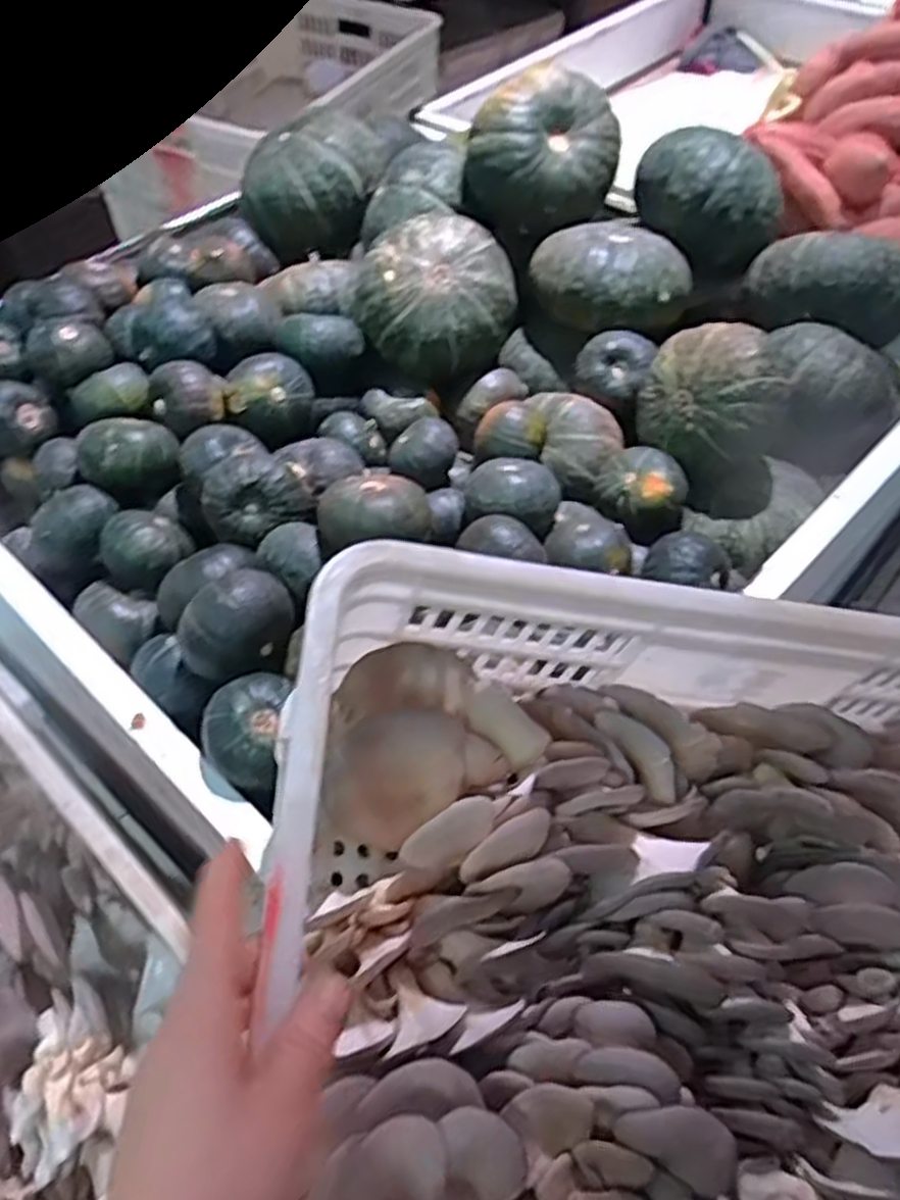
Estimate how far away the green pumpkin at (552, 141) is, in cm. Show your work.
Opposite edges: (540, 64), (539, 241)
True size ~ 21.0 cm
Apparent size = sqrt((540 - 539)**2 + (241 - 64)**2) = 177 px
Focal length ~ 810 px
Distance = focal length * true size / apparent size = 810 * 21.0 / 177 = 96.1 cm
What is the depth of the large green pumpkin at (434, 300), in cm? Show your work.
Opposite edges: (434, 212), (434, 388)
True size ~ 20.6 cm
Apparent size = 388 - 212 = 176 px
Distance = focal length * true size / apparent size = 810 * 20.6 / 176 = 94.8 cm
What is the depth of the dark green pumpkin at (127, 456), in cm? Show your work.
Opposite edges: (76, 458), (178, 458)
True size ~ 10.4 cm
Apparent size = 178 - 76 = 102 px
Distance = focal length * true size / apparent size = 810 * 10.4 / 102 = 82.6 cm
